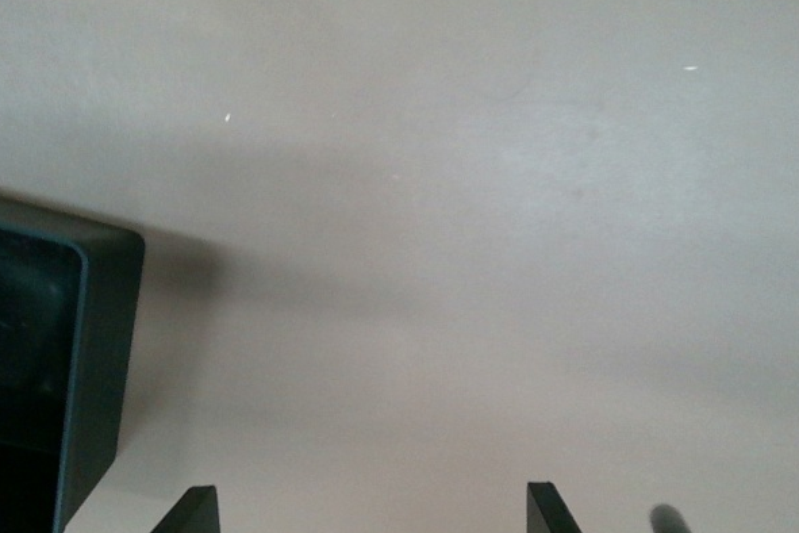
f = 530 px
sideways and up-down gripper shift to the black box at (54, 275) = Left by 27.4cm; up by 5.0cm.
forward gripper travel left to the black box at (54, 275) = 26.8cm.
